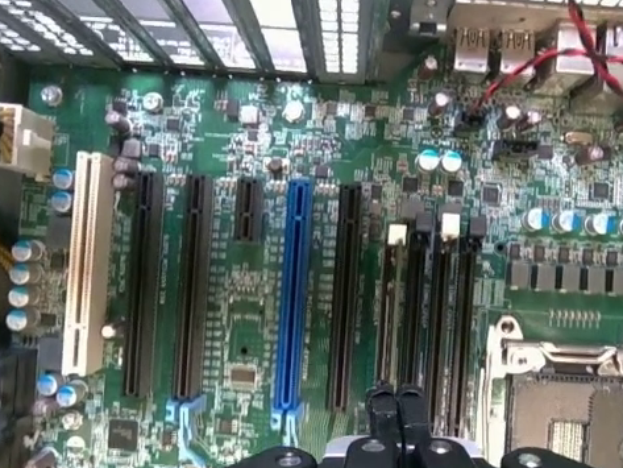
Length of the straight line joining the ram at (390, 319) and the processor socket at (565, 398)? approximately 7.9 centimeters
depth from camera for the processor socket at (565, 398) approximately 20.1 centimeters
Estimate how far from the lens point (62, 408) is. approximately 21.7 centimeters
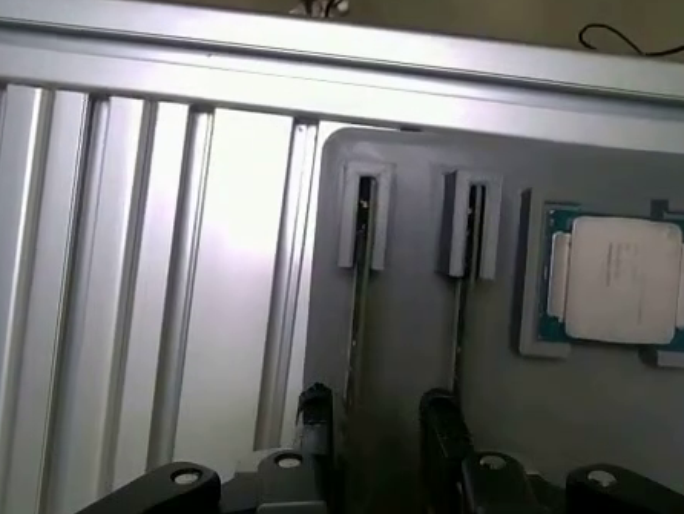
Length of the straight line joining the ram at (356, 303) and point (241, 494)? approximately 11.8 centimeters
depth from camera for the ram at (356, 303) approximately 21.6 centimeters
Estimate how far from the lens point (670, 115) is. approximately 23.2 centimeters
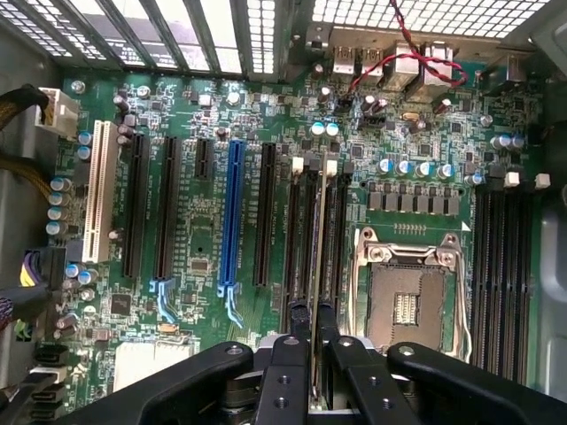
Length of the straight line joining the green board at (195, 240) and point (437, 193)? approximately 16.2 centimeters
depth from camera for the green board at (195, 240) approximately 22.4 centimeters
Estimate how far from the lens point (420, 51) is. approximately 20.7 centimeters
